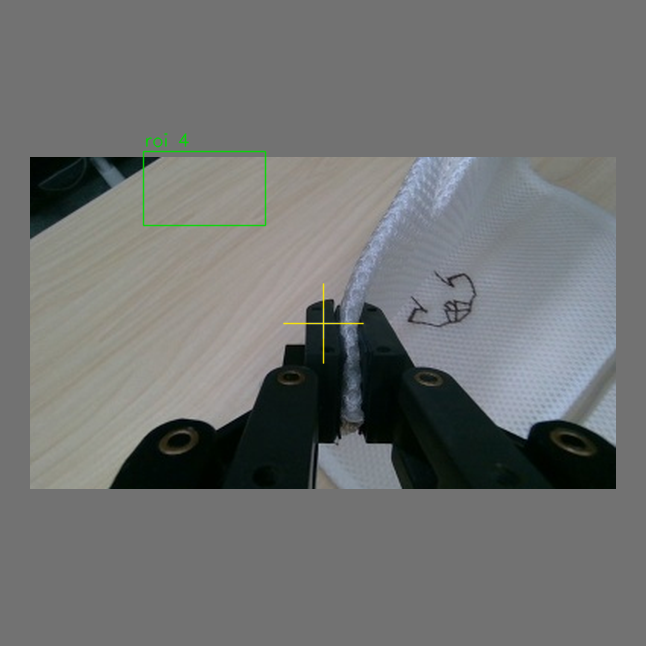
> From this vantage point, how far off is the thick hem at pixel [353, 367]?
approx. 0.095 metres
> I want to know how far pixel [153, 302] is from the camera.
approx. 0.294 metres
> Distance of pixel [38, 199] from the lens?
approx. 1.338 metres
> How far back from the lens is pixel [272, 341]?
approx. 0.263 metres
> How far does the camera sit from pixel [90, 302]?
approx. 0.301 metres
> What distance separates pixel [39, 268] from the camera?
approx. 0.328 metres
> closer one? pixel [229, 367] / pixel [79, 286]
pixel [229, 367]
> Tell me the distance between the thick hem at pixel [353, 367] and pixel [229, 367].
approx. 0.182 metres
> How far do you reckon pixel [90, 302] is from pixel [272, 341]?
approx. 0.183 metres
